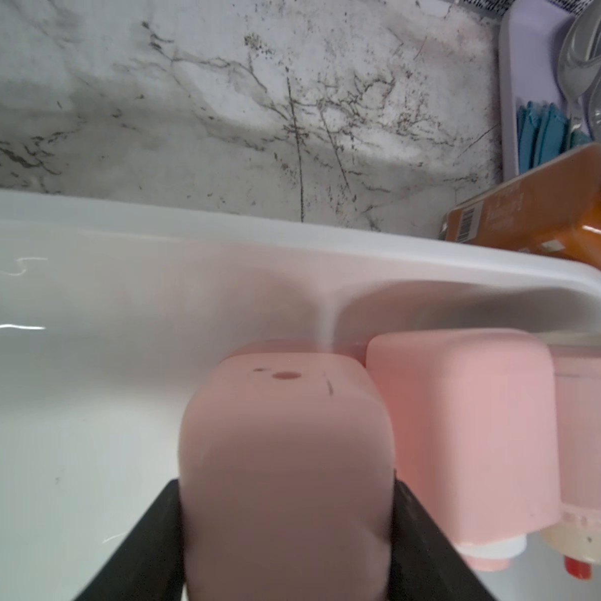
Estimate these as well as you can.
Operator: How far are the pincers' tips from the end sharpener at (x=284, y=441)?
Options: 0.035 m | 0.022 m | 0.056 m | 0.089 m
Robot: 0.035 m
